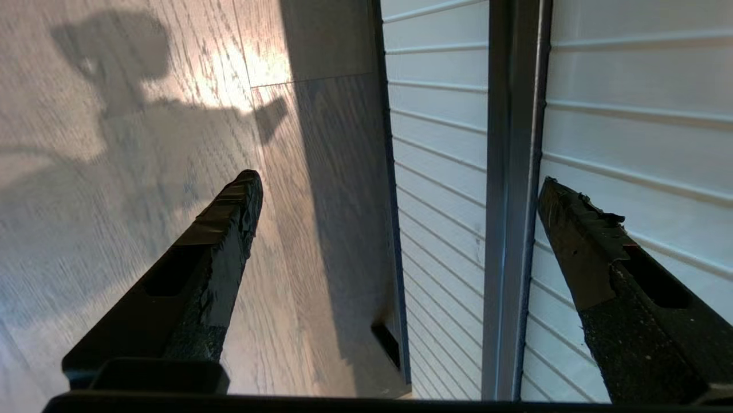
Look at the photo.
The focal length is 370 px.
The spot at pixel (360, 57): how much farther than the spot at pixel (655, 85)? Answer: About 27 centimetres further away.
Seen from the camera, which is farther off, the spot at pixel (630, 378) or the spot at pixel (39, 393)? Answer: The farther one is the spot at pixel (39, 393).
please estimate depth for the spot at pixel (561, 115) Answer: Roughly 14 centimetres from the viewpoint.
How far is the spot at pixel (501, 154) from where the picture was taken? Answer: 16 centimetres, roughly.
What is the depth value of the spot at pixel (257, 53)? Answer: Its depth is about 34 centimetres.
